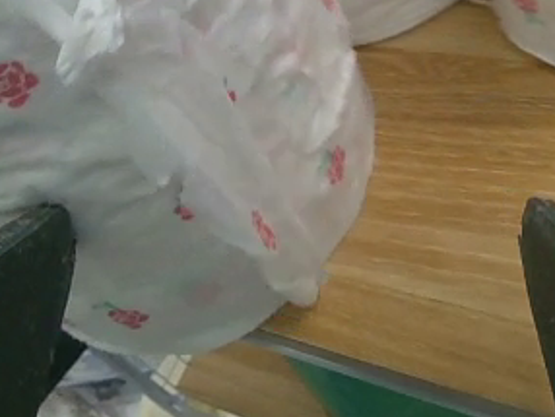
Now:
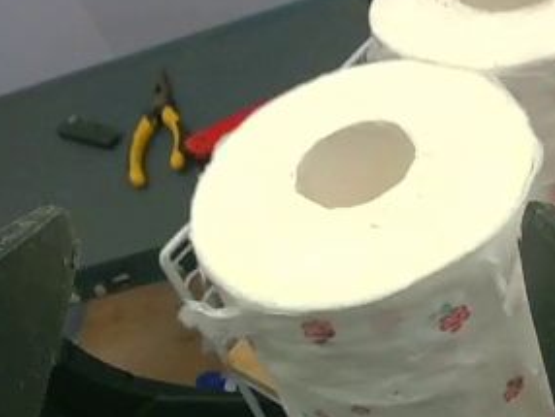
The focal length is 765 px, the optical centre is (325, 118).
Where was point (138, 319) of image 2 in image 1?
out of view
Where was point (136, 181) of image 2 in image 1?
out of view
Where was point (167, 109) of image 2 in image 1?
out of view
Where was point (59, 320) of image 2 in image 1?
on the gripper
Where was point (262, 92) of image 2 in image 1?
out of view
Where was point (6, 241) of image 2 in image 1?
on the gripper
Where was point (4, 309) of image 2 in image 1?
on the gripper
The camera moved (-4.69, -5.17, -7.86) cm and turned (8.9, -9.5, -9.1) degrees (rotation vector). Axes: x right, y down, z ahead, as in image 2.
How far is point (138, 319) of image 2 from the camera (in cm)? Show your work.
Same point in image 1: out of view, so can't triangulate
Estimated depth ≈ 96.3 cm
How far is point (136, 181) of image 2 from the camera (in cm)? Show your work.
Same point in image 1: out of view, so can't triangulate
Estimated depth ≈ 65.4 cm
